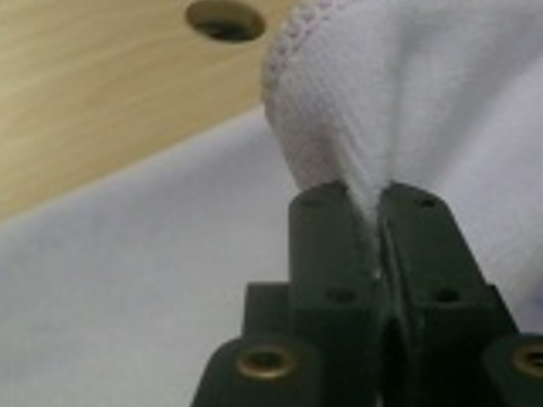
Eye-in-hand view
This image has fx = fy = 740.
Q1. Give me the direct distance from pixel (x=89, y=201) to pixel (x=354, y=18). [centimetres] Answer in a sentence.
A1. I get 19.6 centimeters.

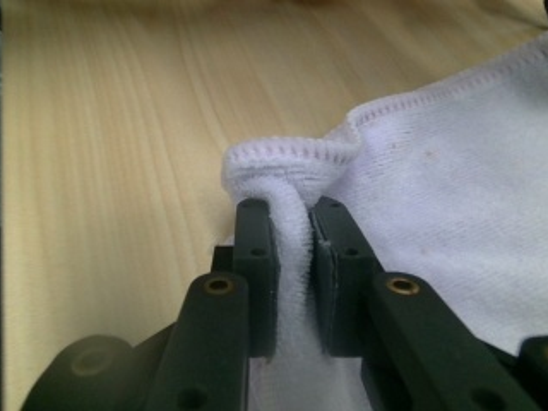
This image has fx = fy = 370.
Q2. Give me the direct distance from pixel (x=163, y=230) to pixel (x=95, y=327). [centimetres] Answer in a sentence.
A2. I get 3.7 centimeters.

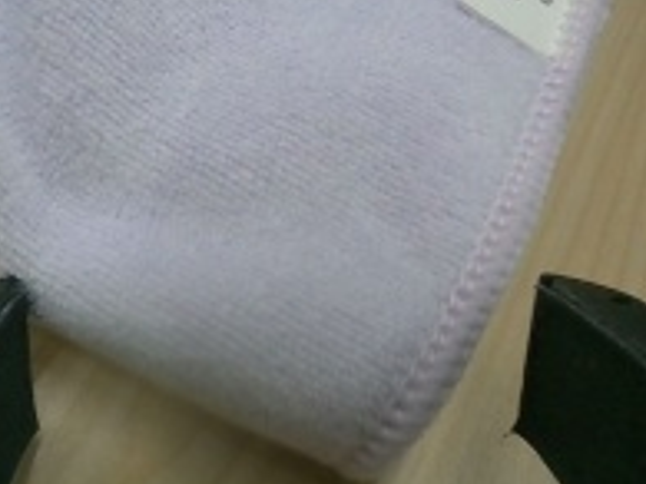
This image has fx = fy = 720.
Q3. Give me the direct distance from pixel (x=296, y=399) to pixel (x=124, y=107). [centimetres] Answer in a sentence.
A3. I get 4.9 centimeters.

